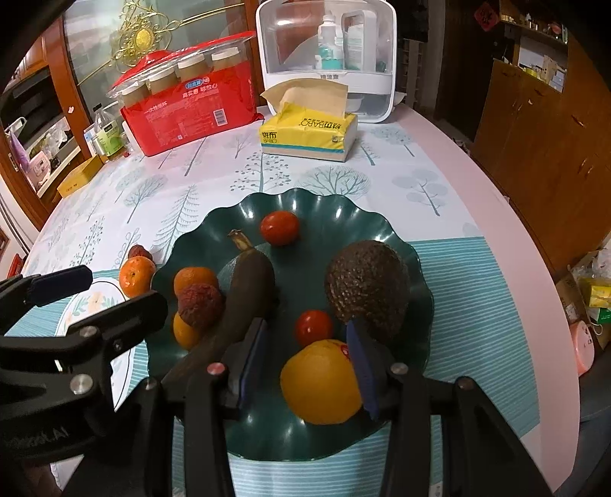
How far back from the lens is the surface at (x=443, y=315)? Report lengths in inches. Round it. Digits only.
7
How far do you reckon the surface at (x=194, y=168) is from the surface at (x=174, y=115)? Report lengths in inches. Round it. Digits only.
6
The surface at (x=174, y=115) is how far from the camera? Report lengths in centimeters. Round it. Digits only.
35
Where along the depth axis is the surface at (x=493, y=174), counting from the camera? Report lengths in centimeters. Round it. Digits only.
130
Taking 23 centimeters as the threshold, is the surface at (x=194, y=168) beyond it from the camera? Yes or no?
Yes.
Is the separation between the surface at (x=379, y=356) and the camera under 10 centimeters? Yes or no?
Yes.
